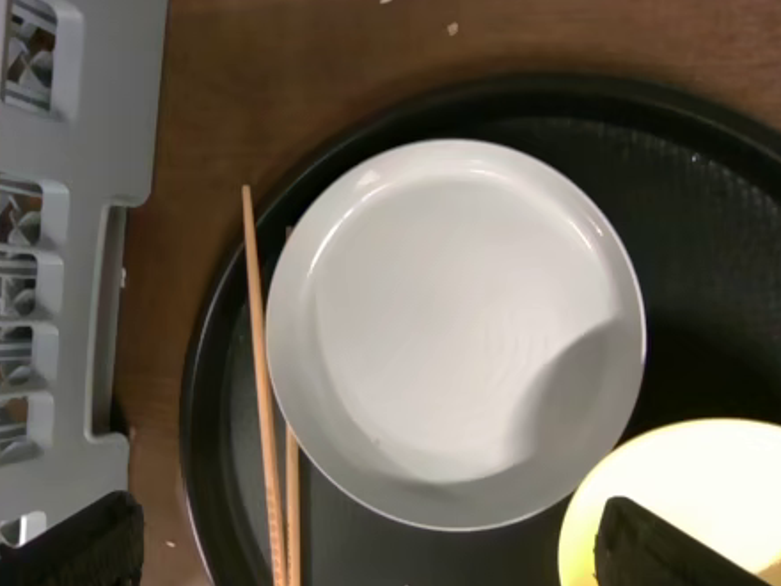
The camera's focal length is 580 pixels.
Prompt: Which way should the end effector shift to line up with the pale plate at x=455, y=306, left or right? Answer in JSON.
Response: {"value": "right"}

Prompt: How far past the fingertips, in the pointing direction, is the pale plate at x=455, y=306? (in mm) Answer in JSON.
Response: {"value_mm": 195}

